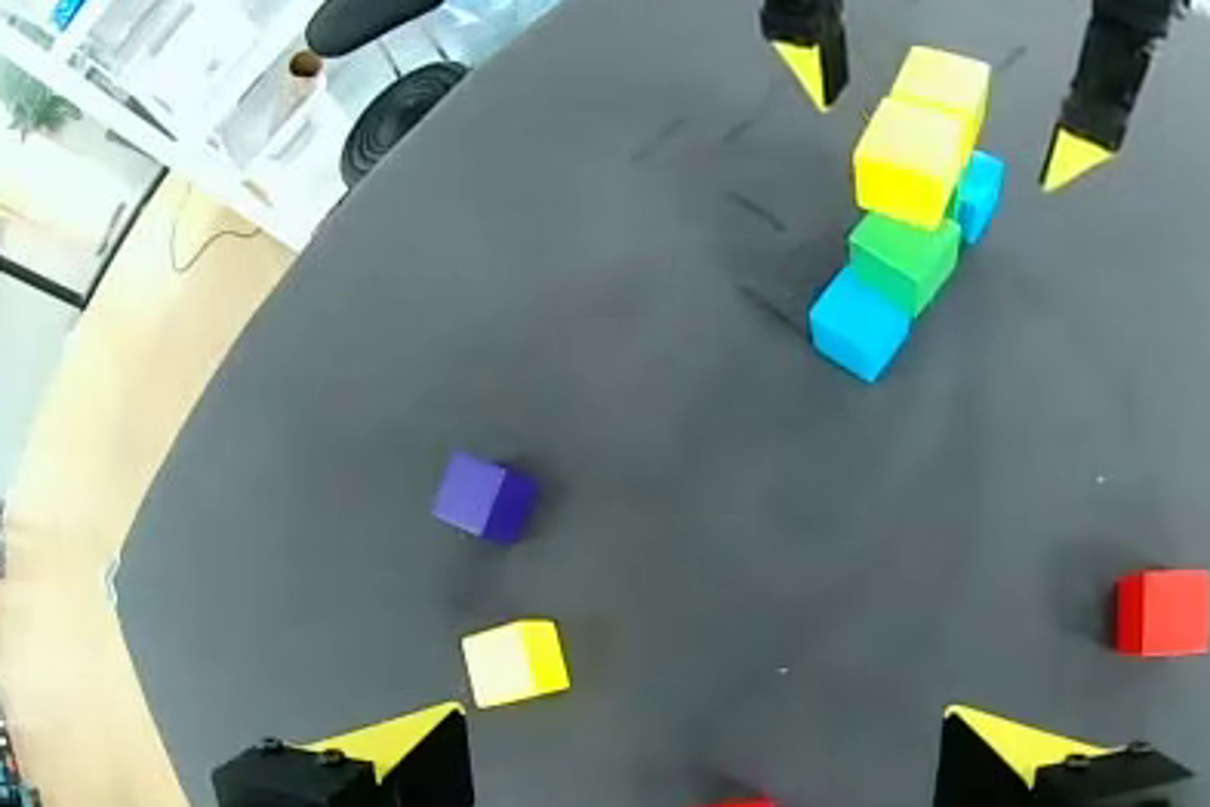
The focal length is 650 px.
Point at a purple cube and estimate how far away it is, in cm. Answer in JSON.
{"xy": [481, 500], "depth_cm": 26.3}
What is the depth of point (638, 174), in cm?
31.4
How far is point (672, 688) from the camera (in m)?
0.26
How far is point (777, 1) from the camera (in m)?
0.18
